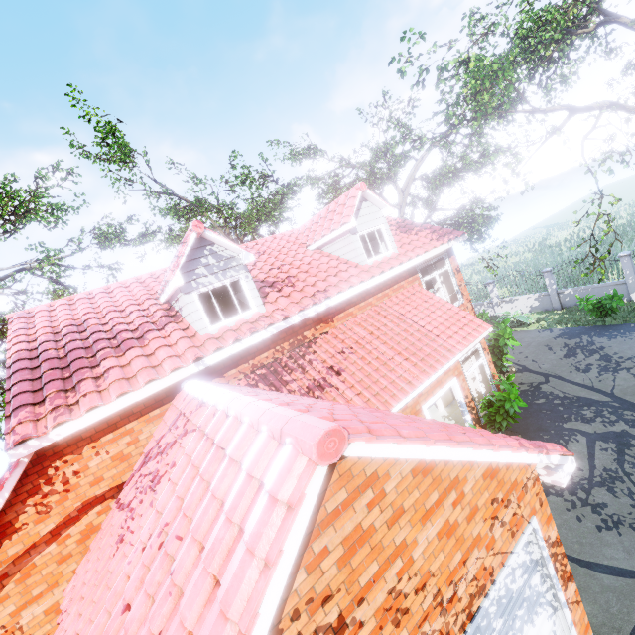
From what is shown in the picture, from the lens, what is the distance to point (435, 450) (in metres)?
3.15

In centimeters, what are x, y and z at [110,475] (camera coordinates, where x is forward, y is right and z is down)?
(686, -447, 342)

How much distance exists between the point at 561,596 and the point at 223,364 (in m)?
7.59

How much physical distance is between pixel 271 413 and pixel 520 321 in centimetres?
2012

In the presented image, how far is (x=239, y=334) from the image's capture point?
8.20m

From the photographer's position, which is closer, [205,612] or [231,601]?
[231,601]

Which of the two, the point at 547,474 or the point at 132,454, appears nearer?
the point at 547,474

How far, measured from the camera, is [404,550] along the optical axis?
3.19m

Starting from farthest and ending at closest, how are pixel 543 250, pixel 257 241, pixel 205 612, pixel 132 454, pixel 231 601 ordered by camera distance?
pixel 543 250, pixel 257 241, pixel 132 454, pixel 205 612, pixel 231 601

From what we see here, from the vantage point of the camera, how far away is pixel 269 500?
8.13 feet

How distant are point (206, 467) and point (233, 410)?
0.71 m

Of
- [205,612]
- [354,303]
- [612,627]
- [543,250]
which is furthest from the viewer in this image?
[543,250]

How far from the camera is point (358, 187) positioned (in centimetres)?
1105

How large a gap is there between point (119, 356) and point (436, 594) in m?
7.75

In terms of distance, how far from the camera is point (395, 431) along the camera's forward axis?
3066 millimetres

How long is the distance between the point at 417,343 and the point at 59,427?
8982 millimetres

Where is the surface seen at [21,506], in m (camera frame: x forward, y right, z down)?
(6.09, -5.68, 3.63)

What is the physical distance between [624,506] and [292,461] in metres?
8.66

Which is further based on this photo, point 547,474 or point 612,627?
point 612,627

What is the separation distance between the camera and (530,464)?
15.0ft

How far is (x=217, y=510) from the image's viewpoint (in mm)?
3160

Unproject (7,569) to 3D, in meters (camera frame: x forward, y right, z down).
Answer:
(5.91, -5.77, 4.68)

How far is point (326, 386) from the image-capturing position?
847 cm
